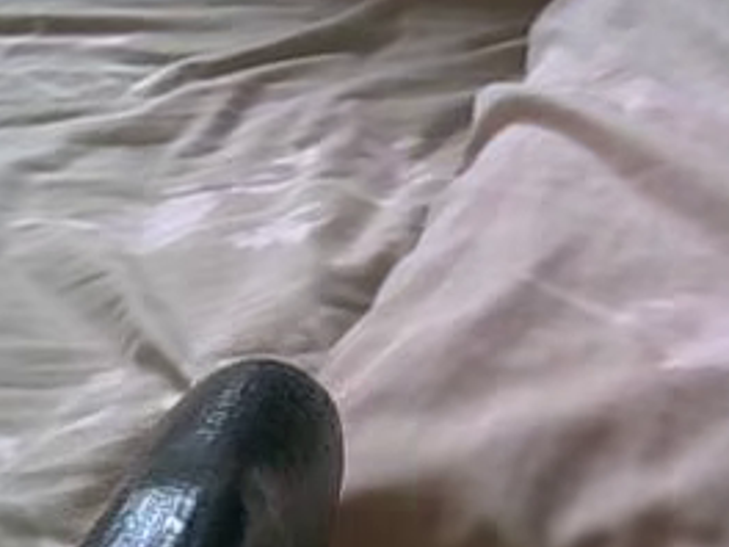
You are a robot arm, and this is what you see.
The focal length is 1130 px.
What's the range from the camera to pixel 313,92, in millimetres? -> It's about 702 millimetres away.
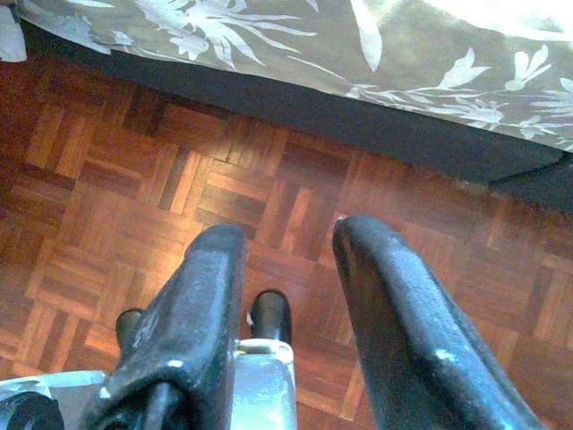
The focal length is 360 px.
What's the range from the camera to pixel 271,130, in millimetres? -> It's about 696 millimetres away.
